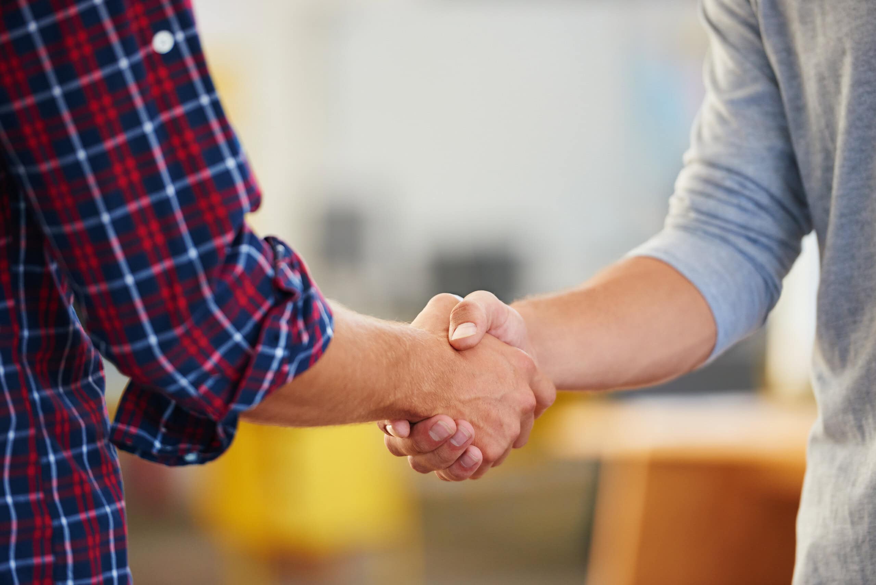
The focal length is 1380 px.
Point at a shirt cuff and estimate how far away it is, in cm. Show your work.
Position in the image: (260, 378)
Opposite edges: (138, 455), (323, 298)
Apparent span = sqrt((323 - 138)^2 + (455 - 298)^2) = 243 px
Physical span ≈ 18.0 cm
Distance from the camera = focal length * physical span / apparent span = 1380 * 18.0 / 243 = 102.2 cm
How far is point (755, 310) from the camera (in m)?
1.30
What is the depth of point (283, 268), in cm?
99.9
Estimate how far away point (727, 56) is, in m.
1.28
